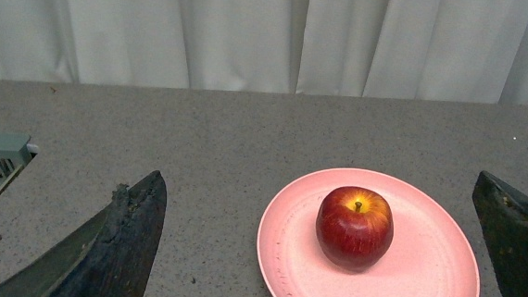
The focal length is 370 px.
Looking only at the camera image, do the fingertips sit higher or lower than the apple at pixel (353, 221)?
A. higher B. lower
A
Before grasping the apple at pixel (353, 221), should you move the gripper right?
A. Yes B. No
A
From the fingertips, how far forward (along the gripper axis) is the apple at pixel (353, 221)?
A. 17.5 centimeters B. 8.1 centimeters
A
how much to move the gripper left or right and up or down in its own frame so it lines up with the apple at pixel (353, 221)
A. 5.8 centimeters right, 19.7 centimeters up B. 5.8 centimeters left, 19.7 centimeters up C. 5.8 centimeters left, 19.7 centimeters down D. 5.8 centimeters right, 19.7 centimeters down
D
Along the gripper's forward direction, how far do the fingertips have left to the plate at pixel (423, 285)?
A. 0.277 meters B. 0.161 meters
B
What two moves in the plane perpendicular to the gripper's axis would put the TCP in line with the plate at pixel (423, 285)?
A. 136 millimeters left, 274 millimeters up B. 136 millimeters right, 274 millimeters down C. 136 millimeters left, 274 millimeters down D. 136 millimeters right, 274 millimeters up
B
